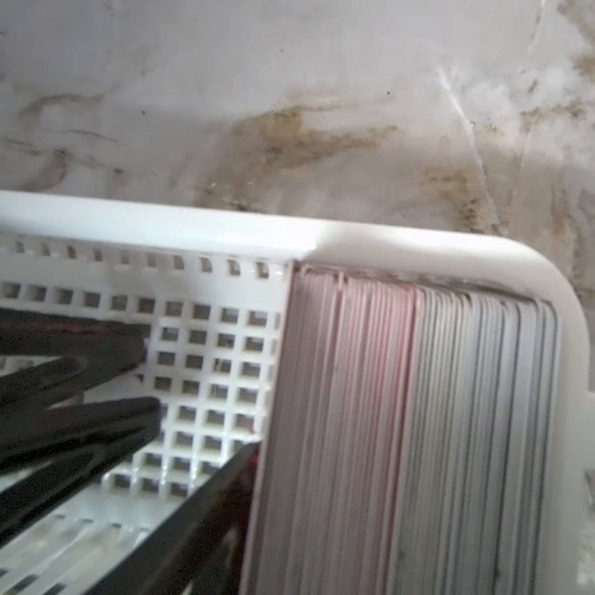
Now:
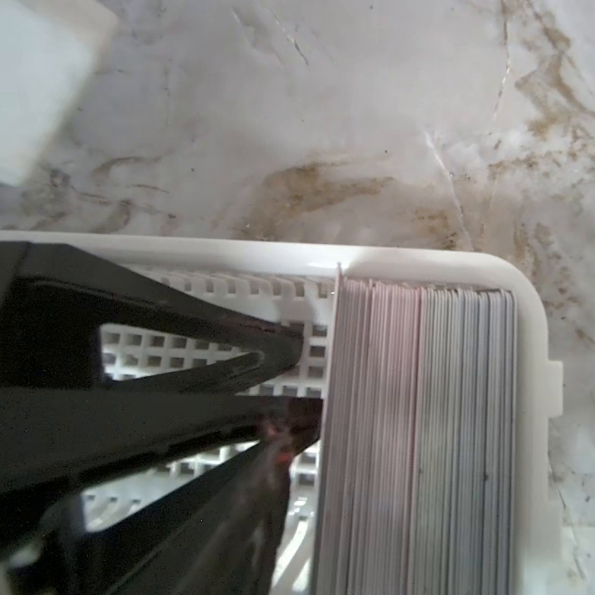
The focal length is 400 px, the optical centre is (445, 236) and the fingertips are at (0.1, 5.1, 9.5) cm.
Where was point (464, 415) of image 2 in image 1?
[471, 482]
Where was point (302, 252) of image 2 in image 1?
[264, 221]
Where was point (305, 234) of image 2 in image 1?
[285, 197]
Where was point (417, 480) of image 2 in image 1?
[396, 567]
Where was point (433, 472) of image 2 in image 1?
[420, 558]
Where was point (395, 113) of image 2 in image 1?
[401, 42]
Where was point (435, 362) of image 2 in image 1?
[432, 401]
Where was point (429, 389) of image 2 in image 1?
[420, 439]
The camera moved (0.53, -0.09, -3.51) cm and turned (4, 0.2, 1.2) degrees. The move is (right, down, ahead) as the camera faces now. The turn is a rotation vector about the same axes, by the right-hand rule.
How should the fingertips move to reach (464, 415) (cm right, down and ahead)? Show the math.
Same point in image 1: (471, 482)
Lens distortion: small
Without the rotation = (471, 482) rotated by (-4, -0.2, -1.2) degrees = (476, 522)
Disparity in y = 522 − 415 = 107 px
Pixels from centre = 522 − 236 = 286 px
Depth = (focal length × move down − pixels from centre × move ahead) / disparity = (400 × (-0.09) − 286 × (-3.51)) / 107 = (-36 − (-1003.86)) / 107 = 967.86 / 107 = 9.0 cm
Right of the camera ≈ 0.4 cm
Down from the camera ≈ 3.8 cm
Offset = (right, down, depth) − fingertips = (0.4, 3.8, 9.0) − (0.1, 5.1, 9.5) = (0.3, -1.3, -0.5) cm
If I closed now, would that point be between the fingertips? maybe
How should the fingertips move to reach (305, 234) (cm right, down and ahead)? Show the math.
Same point in image 1: (285, 197)
Lens distortion: small
Without the rotation = (285, 197) rotated by (-4, -0.2, -1.2) degrees = (284, 228)
Disparity in x = 284 − 305 = -21 px
Pixels from centre = 284 − 445 = -161 px
Depth = (focal length × move right − pixels from centre × move ahead) / disparity = (400 × 0.53 − (-161) × (-3.51)) / (-21) = (212 − 565.11) / (-21) = -353.11 / (-21) = 16.8 cm
Right of the camera = (x − centre x) × depth / focal length = (305 − 445) × 16.8 / 400 = -5.9 cm
Down from the camera = (y − centre y) × depth / focal length = (234 − 236) × 16.8 / 400 = -0.1 cm
Offset = (right, down, depth) − fingertips = (-5.9, -0.1, 16.8) − (0.1, 5.1, 9.5) = (-6.0, -5.2, 7.3) cm
If I closed now, would that point be between the fingertips? no
